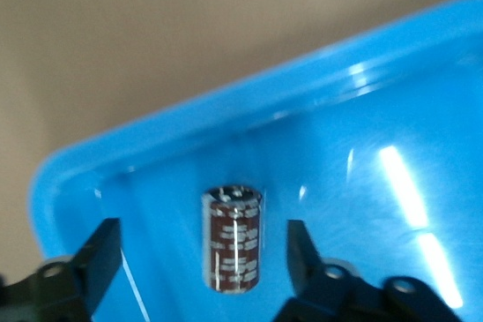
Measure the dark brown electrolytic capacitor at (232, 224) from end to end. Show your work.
Physical size ~ 5.4 cm
Endpoints: (232, 185), (232, 294)
Apparent size = 294 - 185 = 109 px
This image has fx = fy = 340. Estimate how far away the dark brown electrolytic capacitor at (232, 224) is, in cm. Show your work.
Depth = focal length * physical size / apparent size = 340 * 5.4 / 109 = 16.8 cm
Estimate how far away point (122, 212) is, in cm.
19.9
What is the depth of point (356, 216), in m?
0.17
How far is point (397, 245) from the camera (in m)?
0.17
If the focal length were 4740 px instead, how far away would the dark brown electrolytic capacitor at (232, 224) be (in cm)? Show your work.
Depth = focal length * physical size / apparent size = 4740 * 5.4 / 109 = 234.8 cm
